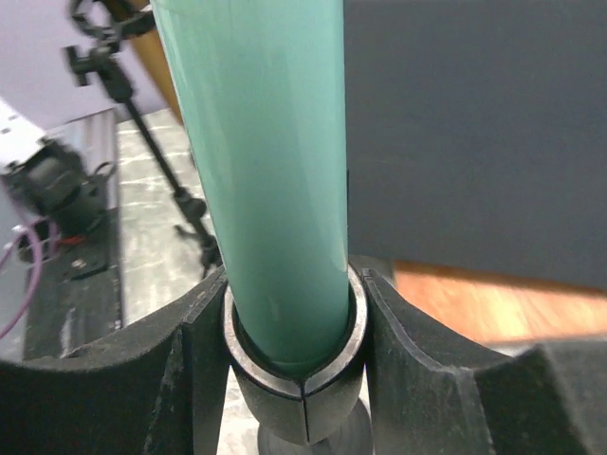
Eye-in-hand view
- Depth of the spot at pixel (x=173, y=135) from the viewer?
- 29 inches
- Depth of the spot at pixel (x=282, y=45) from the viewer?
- 3 inches
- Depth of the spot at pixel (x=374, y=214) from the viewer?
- 18 inches
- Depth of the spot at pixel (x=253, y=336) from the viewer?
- 4 inches
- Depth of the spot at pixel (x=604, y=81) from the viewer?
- 13 inches
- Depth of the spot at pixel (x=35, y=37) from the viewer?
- 27 inches
